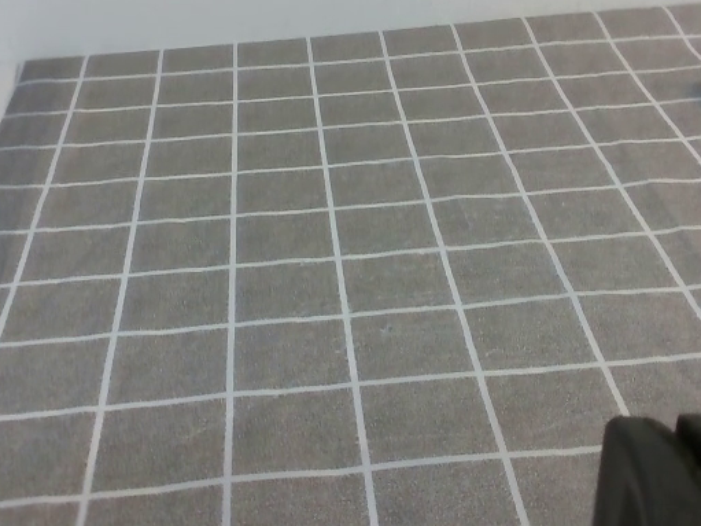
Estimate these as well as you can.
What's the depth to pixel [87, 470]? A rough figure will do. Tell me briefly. The distance between the lens and pixel [87, 470] is 30 centimeters.
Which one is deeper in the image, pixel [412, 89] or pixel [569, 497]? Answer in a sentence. In terms of distance to the camera, between pixel [569, 497] and pixel [412, 89] the larger belongs to pixel [412, 89].
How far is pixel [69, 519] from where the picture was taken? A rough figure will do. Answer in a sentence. In this image, the depth of pixel [69, 519] is roughly 29 centimeters.
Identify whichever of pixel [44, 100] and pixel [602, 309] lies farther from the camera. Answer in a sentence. Between pixel [44, 100] and pixel [602, 309], the more distant from the lens is pixel [44, 100].
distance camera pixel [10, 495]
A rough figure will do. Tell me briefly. The depth of pixel [10, 495] is 30 centimeters.
